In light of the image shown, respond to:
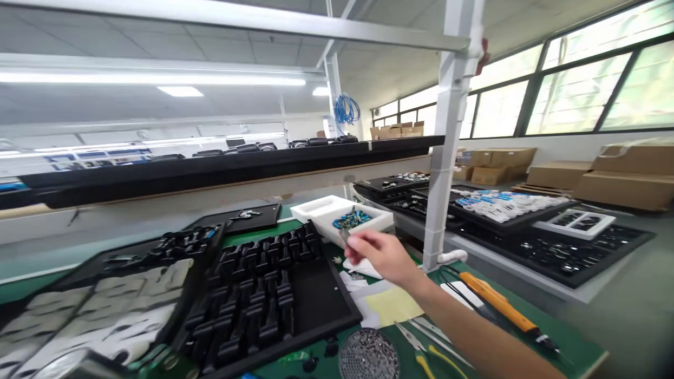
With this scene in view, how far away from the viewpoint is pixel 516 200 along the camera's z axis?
734 mm

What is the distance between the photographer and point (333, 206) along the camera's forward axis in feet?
3.504

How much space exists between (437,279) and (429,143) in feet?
1.827

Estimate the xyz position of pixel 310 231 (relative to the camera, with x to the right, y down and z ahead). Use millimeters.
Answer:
(-124, 263, 808)

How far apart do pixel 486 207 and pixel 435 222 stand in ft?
1.609

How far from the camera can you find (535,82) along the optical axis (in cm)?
204.1

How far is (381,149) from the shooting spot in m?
0.314

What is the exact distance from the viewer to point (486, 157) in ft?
10.216

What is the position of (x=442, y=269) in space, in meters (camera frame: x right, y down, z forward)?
(0.347, 0.349, 0.527)

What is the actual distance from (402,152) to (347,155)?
0.120 meters

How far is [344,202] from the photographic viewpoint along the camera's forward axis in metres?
1.116

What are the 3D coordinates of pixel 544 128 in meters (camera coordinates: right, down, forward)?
(3.297, -1.288, 2.510)

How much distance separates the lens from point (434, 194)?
429 mm

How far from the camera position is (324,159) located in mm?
312

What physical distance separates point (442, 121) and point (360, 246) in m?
0.375

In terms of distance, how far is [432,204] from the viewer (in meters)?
0.443
